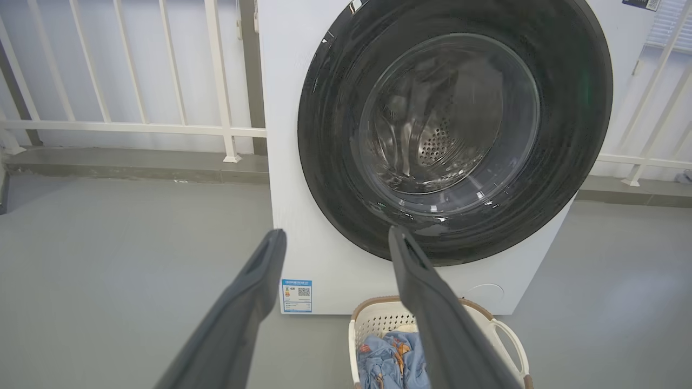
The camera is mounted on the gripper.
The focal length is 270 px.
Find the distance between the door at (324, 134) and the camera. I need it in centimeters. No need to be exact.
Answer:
40 centimeters
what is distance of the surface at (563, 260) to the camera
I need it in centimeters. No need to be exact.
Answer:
85 centimeters
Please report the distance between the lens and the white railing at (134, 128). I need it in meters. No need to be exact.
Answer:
1.07 meters
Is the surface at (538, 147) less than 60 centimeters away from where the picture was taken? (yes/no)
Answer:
Yes
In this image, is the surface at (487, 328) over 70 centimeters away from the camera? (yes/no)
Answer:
No
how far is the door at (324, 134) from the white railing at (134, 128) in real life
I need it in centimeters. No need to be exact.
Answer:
107 centimeters
